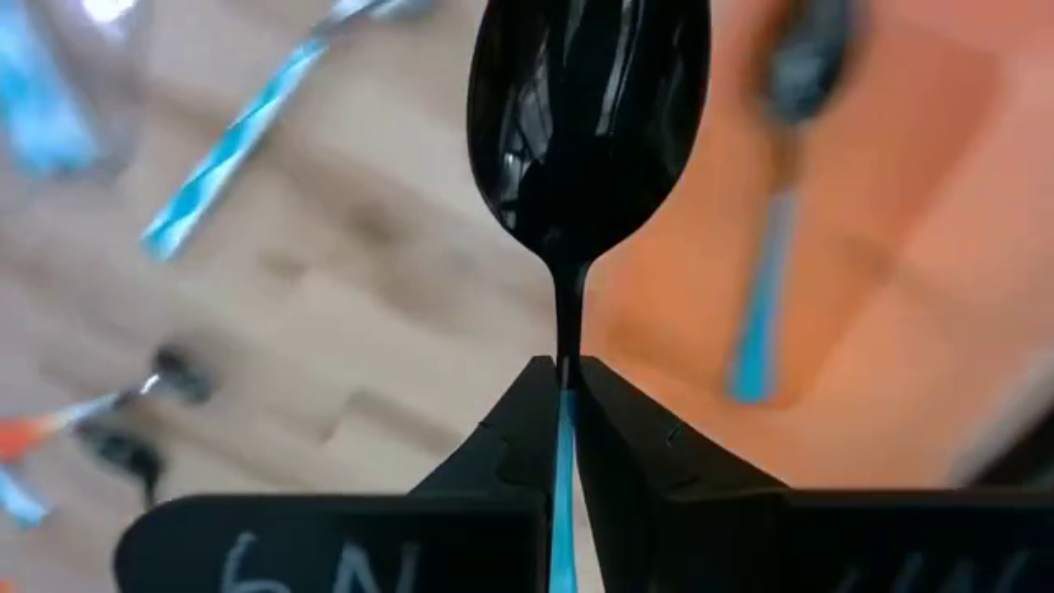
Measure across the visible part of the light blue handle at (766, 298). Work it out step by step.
True size ≈ 9.6 cm
Endpoints: (749, 402), (784, 192)
Size in pixels = √((784 - 749)² + (402 - 192)²) = 213 px
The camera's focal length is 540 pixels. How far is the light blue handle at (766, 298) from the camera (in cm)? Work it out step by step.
Distance from the camera = focal length × true size / size in pixels = 540 × 9.6 / 213 = 24.3 cm
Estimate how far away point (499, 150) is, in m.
0.084
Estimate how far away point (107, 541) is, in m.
0.324
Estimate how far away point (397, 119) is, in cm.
22.2
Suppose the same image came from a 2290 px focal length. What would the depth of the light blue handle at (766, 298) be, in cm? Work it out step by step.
Distance from the camera = focal length × true size / size in pixels = 2290 × 9.6 / 213 = 103.2 cm
